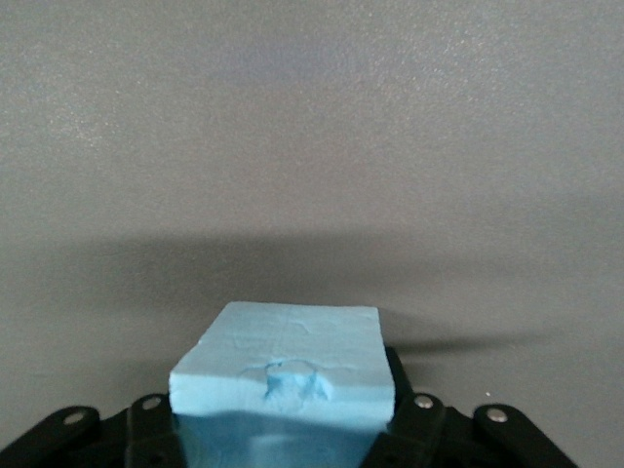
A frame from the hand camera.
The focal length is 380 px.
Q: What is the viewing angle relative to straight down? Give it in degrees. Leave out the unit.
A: 11
